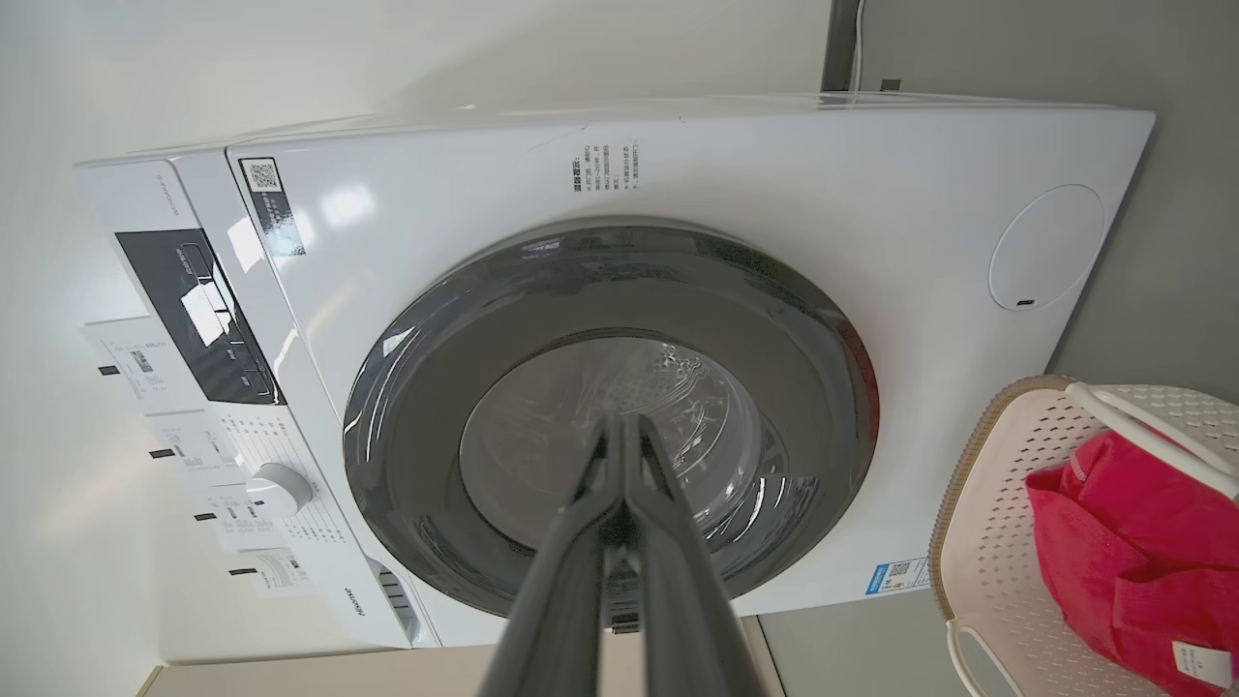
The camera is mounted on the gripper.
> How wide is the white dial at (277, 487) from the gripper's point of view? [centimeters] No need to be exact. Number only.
6
